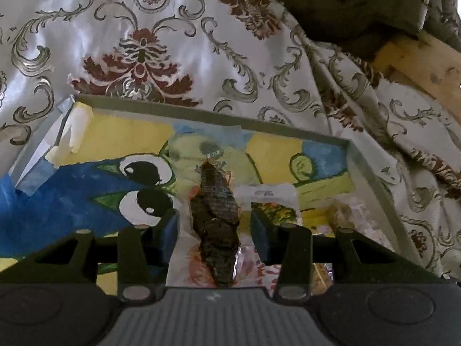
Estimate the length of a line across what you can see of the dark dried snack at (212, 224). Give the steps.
Actual size ≈ 2.5 cm
Opposite edges: (193, 227), (238, 221)
Size in the image = √((238 − 193)² + (227 − 221)²) = 45 px
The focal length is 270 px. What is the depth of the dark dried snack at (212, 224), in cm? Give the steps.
Distance from the camera = focal length × actual size ÷ size in the image = 270 × 2.5 ÷ 45 = 15.0 cm
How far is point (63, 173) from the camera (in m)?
0.207
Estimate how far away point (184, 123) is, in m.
0.294
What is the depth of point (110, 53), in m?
0.317
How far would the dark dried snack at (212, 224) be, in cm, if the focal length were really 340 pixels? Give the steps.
Distance from the camera = focal length × actual size ÷ size in the image = 340 × 2.5 ÷ 45 = 18.9 cm
